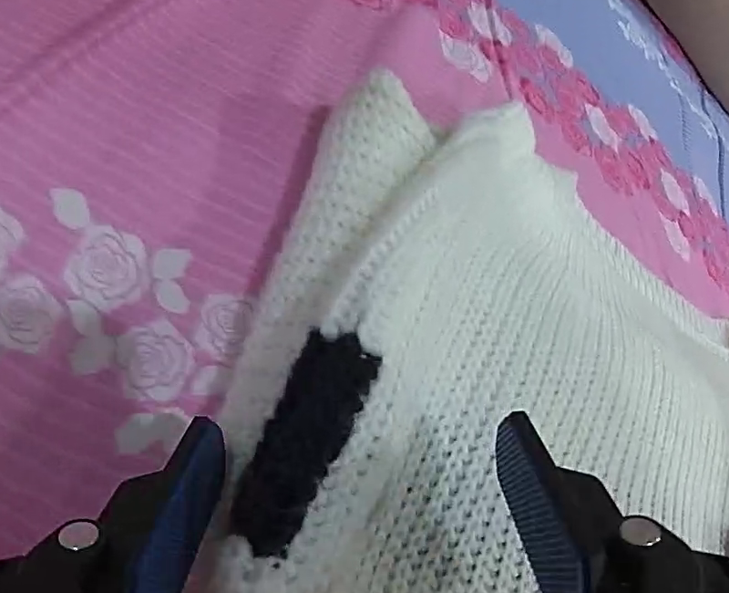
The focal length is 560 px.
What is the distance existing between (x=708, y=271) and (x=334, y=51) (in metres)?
0.303

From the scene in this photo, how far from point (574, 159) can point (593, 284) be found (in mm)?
105

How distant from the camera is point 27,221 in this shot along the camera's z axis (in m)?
0.127

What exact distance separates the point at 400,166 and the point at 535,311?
66 mm

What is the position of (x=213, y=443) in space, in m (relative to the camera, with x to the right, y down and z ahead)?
(-0.030, 0.029, 0.106)

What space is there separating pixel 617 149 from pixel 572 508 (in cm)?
31.3

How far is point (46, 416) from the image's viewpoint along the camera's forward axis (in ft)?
0.376

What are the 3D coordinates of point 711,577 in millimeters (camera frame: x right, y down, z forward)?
(55, 45, 68)

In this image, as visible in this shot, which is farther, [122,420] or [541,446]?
[122,420]

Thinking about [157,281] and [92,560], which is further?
[157,281]

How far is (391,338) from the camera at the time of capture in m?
0.141

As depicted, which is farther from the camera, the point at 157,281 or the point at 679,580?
the point at 157,281

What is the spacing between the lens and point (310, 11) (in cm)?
21.8

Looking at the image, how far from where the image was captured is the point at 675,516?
0.565 feet

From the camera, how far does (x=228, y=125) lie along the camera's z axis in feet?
0.565

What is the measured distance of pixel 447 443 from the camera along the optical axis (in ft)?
0.461

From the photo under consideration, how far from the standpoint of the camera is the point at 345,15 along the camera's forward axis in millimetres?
232

